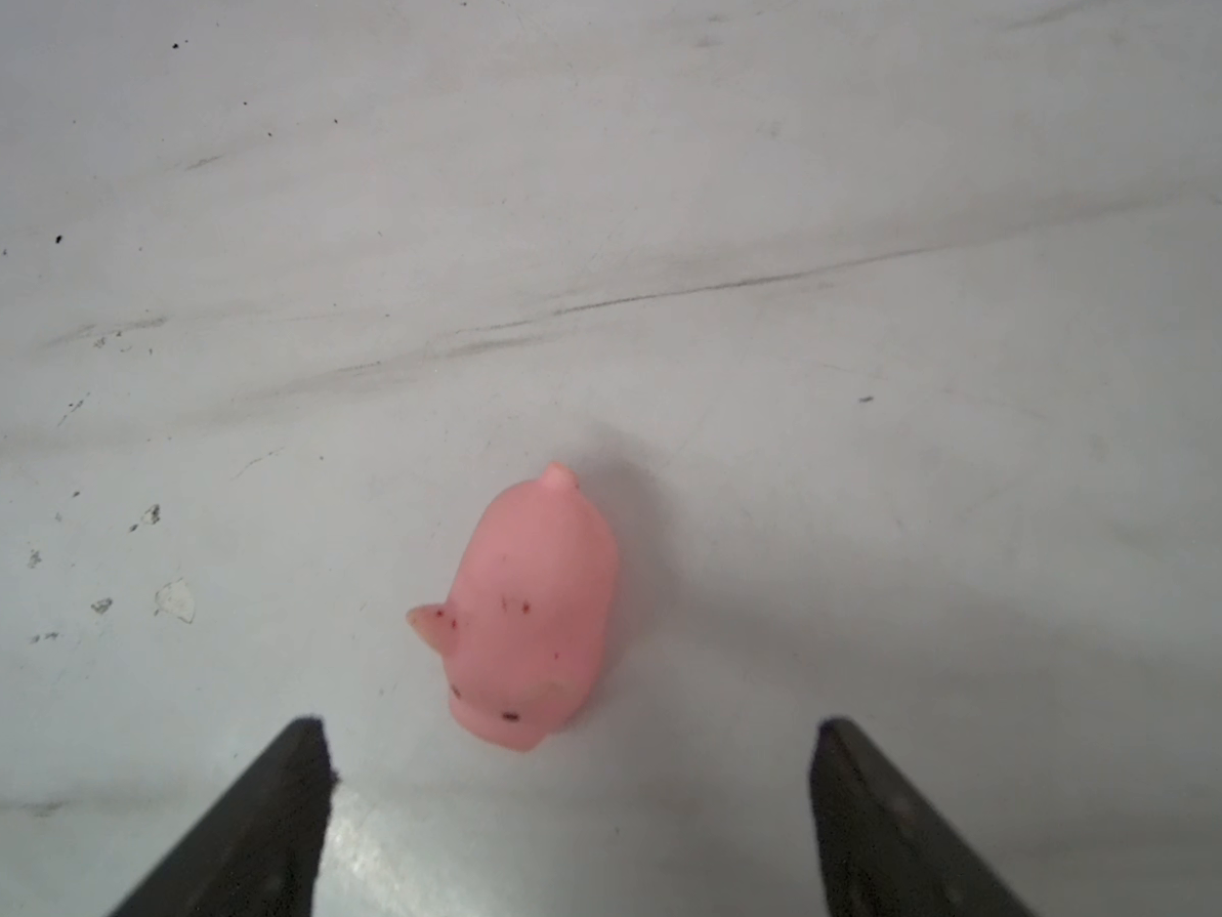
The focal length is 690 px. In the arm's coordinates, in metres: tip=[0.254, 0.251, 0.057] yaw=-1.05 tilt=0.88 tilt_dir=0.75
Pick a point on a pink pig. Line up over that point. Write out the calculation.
Pink pig: at (517, 624)
Where the gripper would land: (630, 737)
Gap right in the image ~ -0.014 m
Gap up in the image ~ 0.018 m
Image right, in the arm's axes = (cos(yaw), sin(yaw)) = (cos(-1.05), sin(-1.05)) = (0.498, -0.867)
Image up, in the arm's axes = (-sin(yaw), cos(yaw)) = (0.867, 0.498)
Move = gap right * image right + gap up * image up = -0.014 * (0.498, -0.867) + 0.018 * (0.867, 0.498) = (0.009, 0.021) m
Goal = tip + move = (0.254, 0.251) + (0.009, 0.021) = (0.263, 0.272) m
Distance to move = sqrt(0.009**2 + 0.021**2) = 0.023 m
Already lined up (within 0.02 m)? 0.023 >= 0.02, so no
